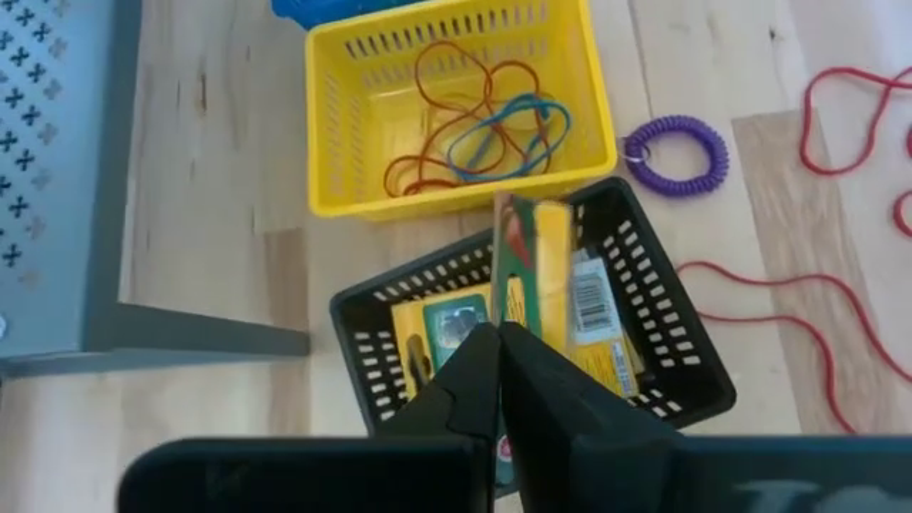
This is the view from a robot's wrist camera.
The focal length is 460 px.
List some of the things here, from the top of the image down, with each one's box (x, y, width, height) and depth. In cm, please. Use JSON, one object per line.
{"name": "yellow plastic basket", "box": [305, 0, 312, 219], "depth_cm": 29.8}
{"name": "gray perforated metal stand", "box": [0, 0, 309, 375], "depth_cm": 15.3}
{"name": "blue string", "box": [446, 94, 127, 88], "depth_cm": 28.4}
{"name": "purple coiled wristband", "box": [624, 115, 106, 83], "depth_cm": 26.7}
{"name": "black plastic basket", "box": [331, 178, 406, 255], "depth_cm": 20.9}

